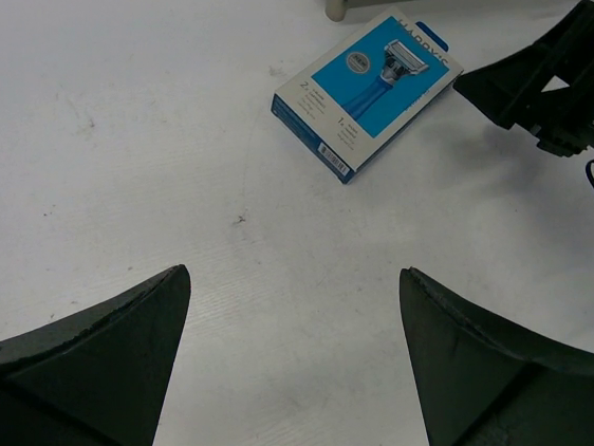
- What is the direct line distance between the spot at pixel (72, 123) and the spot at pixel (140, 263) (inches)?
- Approx. 6 inches.
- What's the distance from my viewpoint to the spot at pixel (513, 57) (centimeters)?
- Approx. 33 centimeters.
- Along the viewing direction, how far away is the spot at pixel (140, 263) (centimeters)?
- Approx. 37 centimeters.
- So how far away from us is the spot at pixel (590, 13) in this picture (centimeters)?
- Approx. 28 centimeters.
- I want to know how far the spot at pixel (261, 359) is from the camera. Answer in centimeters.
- Approx. 37 centimeters.
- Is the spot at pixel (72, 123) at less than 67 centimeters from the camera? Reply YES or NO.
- YES.
